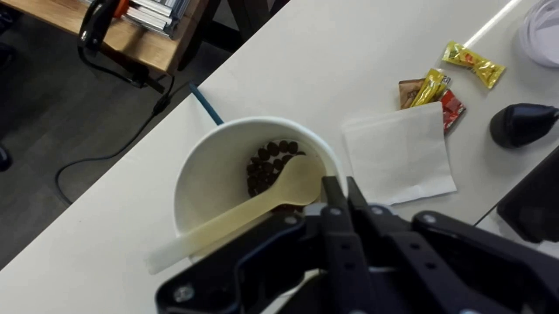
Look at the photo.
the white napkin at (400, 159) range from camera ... 41.8 centimetres
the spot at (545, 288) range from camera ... 8.8 centimetres
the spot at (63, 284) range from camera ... 44.3 centimetres
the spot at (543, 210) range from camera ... 38.1 centimetres
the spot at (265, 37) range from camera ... 44.2 centimetres
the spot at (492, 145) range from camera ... 41.3 centimetres
